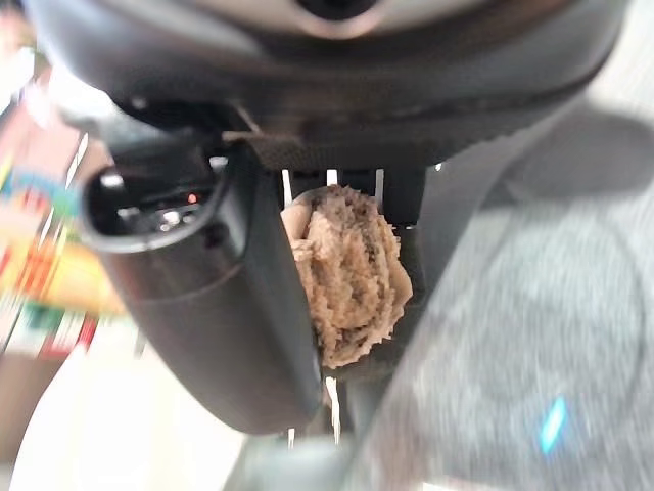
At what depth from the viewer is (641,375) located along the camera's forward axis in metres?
0.10

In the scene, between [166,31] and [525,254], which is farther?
[525,254]

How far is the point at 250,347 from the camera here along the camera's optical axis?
0.07m

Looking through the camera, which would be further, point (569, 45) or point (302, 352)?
point (302, 352)

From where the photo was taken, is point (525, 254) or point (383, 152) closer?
point (383, 152)

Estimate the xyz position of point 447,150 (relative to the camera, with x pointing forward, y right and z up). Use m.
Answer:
(0.064, 0.025, 0.022)

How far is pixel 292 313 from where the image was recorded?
7.4 cm

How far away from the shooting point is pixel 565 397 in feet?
0.36

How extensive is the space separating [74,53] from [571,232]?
16.0 cm

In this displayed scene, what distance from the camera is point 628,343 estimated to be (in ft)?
0.34

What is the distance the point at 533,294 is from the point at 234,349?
0.12 m

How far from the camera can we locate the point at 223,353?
69 millimetres

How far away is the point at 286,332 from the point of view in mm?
73

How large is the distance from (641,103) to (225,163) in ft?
0.54

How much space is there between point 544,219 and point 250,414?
0.14 m

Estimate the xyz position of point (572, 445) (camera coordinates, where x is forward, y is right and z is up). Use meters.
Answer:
(0.105, 0.086, -0.065)

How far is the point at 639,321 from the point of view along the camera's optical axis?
0.345 ft
